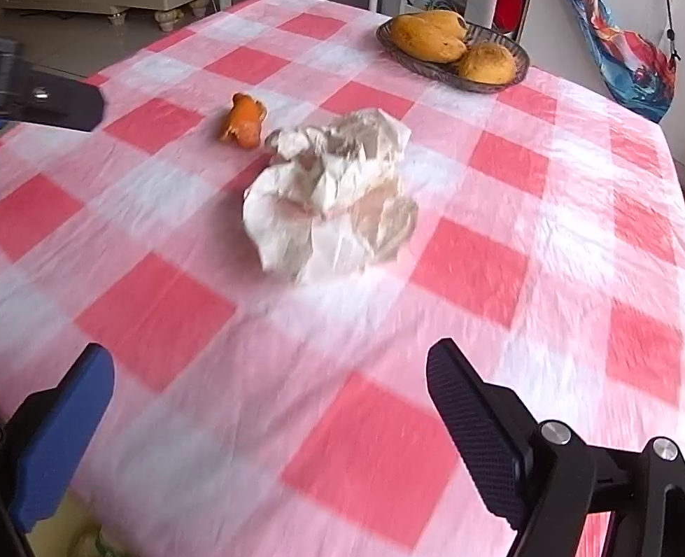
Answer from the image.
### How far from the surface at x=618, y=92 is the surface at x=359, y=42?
94.5 cm

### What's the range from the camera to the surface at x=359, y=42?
37.0 cm

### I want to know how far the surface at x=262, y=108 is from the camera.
26.5 cm

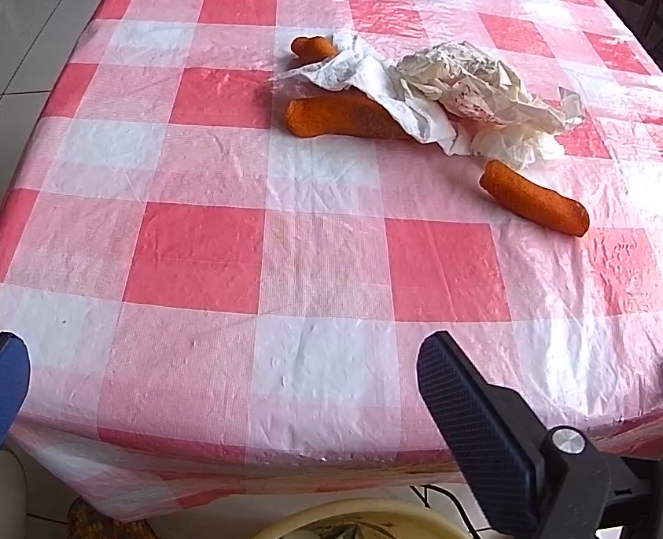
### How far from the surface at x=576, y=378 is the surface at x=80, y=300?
18.9 cm

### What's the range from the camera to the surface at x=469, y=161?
22.4 cm

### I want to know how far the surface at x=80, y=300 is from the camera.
15.8 cm

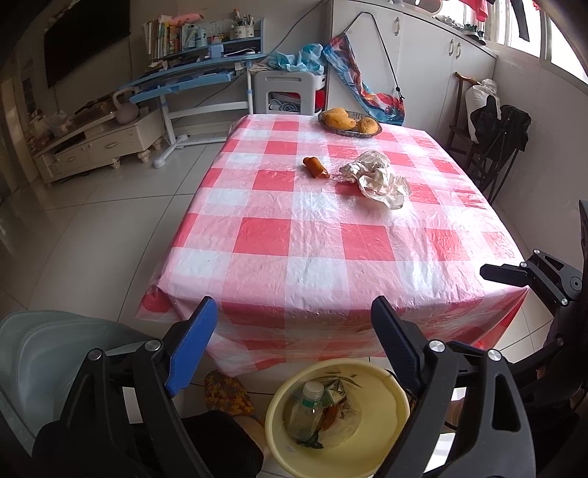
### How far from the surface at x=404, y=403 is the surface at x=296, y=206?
33.8 cm

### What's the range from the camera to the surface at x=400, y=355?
7.5 cm

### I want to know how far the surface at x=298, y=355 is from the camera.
33.1 cm

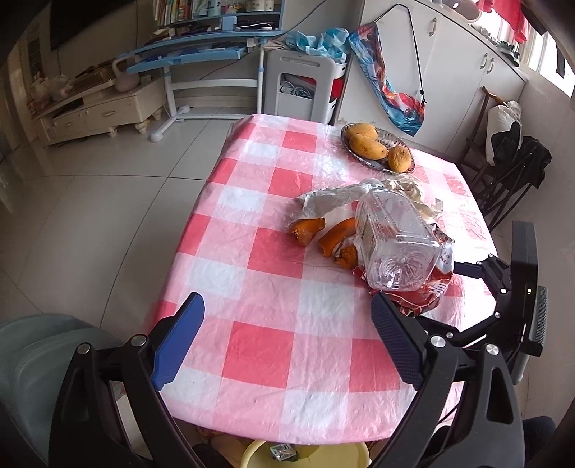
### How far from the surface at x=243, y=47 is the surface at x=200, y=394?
95.7 cm

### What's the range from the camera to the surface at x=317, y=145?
34.0 cm

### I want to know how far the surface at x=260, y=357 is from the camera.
16.2 cm

